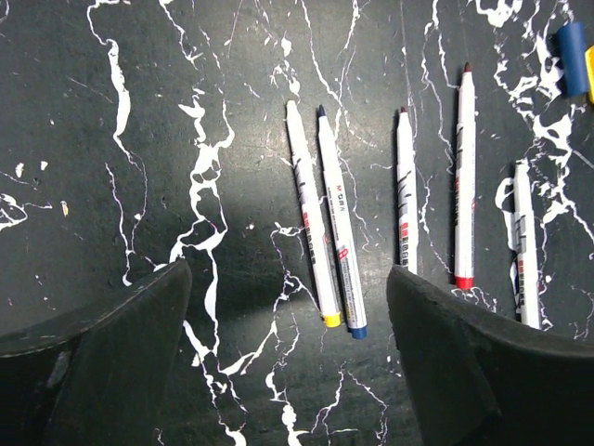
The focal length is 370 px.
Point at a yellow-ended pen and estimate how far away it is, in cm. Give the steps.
Pixel: (309, 214)
Endpoints: (290, 100), (332, 327)
Apparent span = √((332 − 290)² + (327 − 100)²) = 231 px
Physical span ≈ 12.9 cm
Distance = focal length × physical span / apparent span = 370 × 12.9 / 231 = 20.7 cm
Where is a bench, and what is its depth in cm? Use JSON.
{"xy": [111, 140], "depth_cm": 19.0}
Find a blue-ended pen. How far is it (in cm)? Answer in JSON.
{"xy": [339, 231], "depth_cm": 20.5}
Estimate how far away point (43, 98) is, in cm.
18.4
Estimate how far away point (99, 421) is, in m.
0.08
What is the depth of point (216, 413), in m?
0.21
